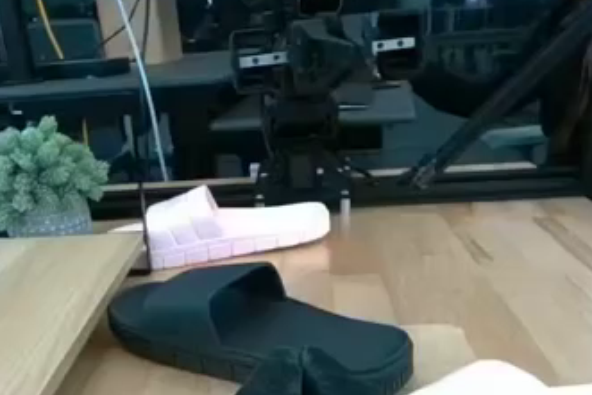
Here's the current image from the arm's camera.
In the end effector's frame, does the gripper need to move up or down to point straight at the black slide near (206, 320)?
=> down
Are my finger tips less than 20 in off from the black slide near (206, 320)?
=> yes
